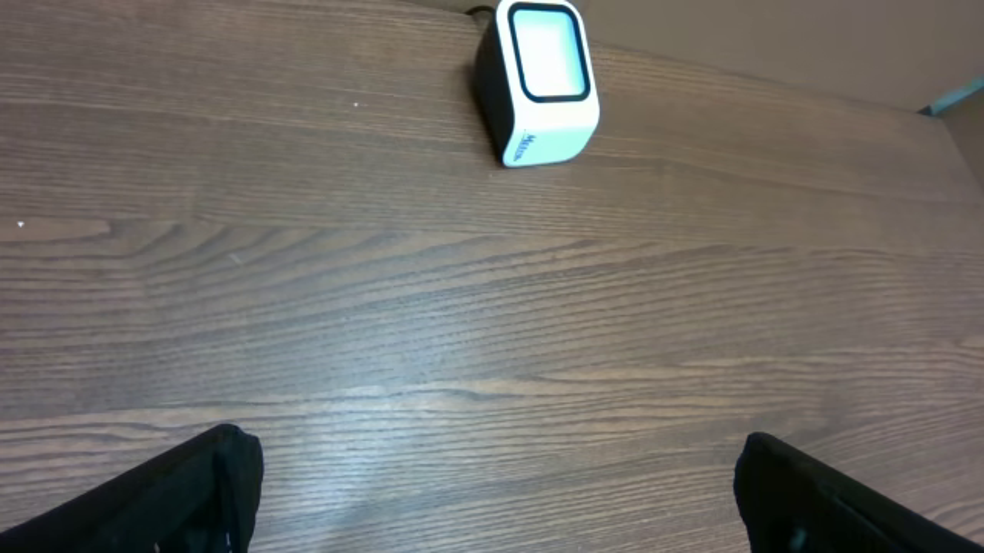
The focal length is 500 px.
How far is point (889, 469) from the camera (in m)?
0.493
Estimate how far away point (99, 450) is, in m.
0.276
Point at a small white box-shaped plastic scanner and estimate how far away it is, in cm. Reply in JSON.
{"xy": [534, 76], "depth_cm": 41.2}
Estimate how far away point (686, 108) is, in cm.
59.2
